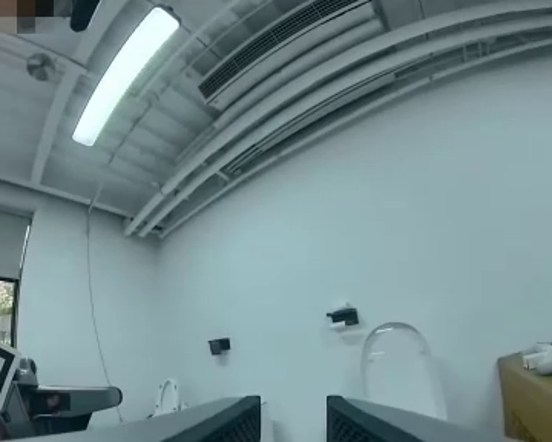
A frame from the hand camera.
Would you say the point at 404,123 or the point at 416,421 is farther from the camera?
The point at 404,123
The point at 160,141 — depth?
2.138 m
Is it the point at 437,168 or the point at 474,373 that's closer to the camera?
The point at 474,373
